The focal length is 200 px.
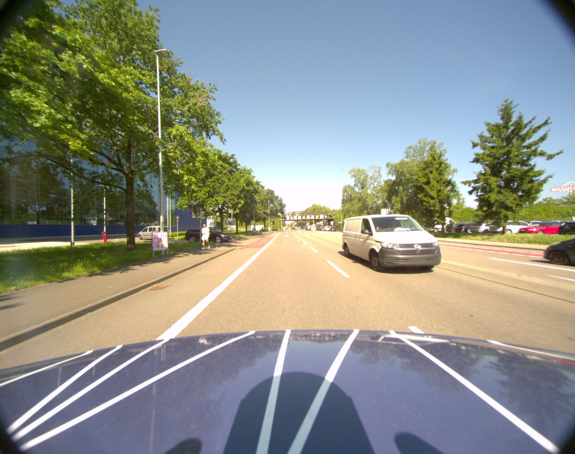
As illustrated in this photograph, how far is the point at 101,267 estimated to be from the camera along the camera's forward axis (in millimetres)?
7460

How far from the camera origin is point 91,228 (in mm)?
32311

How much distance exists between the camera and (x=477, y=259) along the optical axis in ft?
31.9

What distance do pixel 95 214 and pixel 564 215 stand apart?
4440 inches

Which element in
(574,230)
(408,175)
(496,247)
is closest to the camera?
(496,247)

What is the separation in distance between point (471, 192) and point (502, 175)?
9.74 feet

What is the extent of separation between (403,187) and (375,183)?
27752 mm

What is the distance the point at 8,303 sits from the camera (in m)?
4.42

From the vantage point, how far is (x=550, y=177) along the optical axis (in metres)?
17.1

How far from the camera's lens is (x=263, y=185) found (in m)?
34.7

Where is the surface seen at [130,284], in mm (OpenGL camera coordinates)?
(-4720, -1646, -6046)

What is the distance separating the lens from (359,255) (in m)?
8.12

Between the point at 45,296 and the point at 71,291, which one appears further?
the point at 71,291

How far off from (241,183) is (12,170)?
2014cm

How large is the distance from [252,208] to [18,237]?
27864 mm

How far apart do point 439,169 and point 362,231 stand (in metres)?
27.5

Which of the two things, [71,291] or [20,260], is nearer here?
[71,291]

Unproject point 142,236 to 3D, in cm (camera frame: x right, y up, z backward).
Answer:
(-1854, -89, -2561)

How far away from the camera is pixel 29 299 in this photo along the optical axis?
15.3 feet

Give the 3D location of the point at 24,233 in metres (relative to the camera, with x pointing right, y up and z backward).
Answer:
(-31.49, -0.53, -24.12)

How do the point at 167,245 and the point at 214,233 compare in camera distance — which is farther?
the point at 214,233

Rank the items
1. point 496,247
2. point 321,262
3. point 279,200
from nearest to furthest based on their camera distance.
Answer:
point 321,262, point 496,247, point 279,200

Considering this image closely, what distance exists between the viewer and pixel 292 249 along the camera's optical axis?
14.7m
